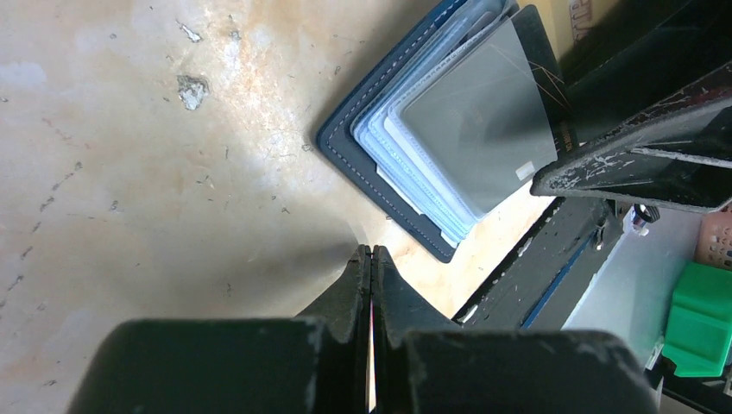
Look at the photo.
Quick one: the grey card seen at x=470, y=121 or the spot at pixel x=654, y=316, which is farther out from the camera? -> the spot at pixel x=654, y=316
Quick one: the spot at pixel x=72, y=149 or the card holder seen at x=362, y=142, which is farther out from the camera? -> the card holder seen at x=362, y=142
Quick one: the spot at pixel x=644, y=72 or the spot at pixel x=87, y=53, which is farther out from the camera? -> the spot at pixel x=644, y=72
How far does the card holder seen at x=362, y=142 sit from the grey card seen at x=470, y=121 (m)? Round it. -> 0.04 m
